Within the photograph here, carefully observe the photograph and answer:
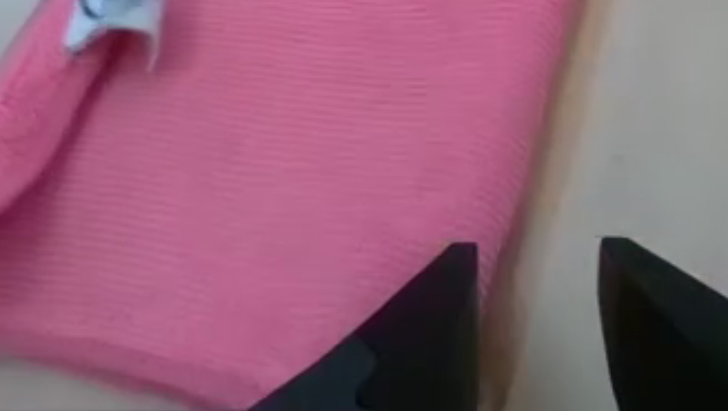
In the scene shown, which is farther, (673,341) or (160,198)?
(160,198)

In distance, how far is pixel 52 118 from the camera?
0.535 ft

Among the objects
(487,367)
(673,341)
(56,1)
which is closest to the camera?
(673,341)

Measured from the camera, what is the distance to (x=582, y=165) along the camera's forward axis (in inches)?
5.21

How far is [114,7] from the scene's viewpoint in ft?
0.535

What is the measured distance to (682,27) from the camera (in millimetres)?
137

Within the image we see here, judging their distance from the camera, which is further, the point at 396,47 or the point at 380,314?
the point at 396,47

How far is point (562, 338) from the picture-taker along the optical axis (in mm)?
121

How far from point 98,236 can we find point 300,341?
53mm

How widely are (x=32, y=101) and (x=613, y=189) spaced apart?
0.122m

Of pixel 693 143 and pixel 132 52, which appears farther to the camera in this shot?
pixel 132 52

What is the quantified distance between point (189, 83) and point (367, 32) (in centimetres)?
4.2

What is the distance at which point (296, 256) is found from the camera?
0.142 meters

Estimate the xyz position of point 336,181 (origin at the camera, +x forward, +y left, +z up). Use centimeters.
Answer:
(14.6, 0.5, 0.5)

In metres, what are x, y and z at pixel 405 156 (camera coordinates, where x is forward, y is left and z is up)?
(0.143, -0.009, 0.010)

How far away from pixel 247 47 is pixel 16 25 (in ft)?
0.256

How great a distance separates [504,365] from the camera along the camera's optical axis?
12.3 centimetres

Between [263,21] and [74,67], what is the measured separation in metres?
0.042

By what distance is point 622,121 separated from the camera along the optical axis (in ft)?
0.438

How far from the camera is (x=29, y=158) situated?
0.524 ft

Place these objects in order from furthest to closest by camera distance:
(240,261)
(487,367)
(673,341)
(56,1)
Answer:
(56,1)
(240,261)
(487,367)
(673,341)

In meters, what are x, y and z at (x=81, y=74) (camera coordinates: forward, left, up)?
(0.167, 0.062, 0.029)
